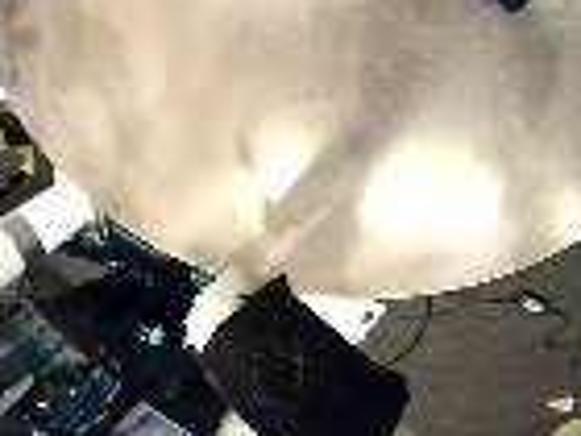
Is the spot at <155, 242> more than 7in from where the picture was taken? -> yes
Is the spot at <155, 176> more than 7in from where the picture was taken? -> yes
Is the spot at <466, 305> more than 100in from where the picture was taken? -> no
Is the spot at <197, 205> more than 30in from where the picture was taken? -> no
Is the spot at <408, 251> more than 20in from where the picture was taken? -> no
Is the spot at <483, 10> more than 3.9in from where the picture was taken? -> yes
